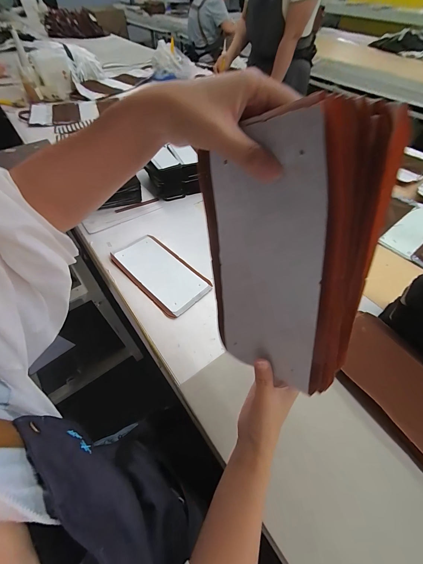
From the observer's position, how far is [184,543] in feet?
1.07

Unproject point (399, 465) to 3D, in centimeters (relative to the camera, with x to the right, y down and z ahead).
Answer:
(30.5, 29.7, 38.0)

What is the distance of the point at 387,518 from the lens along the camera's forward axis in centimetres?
34.3

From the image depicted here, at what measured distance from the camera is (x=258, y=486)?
26.6cm

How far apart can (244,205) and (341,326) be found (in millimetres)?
146

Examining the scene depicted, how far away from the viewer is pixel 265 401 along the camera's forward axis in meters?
0.27

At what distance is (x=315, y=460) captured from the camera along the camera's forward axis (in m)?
0.44

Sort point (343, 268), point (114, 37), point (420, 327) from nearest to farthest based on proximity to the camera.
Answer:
point (343, 268)
point (420, 327)
point (114, 37)

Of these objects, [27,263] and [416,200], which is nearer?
[27,263]

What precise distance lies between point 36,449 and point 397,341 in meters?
0.59

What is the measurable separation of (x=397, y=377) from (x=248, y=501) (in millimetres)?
344

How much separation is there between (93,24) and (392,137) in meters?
2.85

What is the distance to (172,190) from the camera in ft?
2.48

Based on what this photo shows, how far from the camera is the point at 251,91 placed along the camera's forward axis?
0.18m

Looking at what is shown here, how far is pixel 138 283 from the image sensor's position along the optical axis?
55.5cm

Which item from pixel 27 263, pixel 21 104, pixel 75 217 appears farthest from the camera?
pixel 21 104

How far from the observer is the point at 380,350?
1.506 ft

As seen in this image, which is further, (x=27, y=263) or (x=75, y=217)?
(x=75, y=217)

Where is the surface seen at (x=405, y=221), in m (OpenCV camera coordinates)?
(0.570, -0.179, 0.689)

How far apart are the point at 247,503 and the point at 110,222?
67.6 centimetres

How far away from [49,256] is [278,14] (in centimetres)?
155.3

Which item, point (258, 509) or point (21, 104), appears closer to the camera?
point (258, 509)

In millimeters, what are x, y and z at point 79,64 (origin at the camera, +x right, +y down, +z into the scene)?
(-743, -1223, 1319)
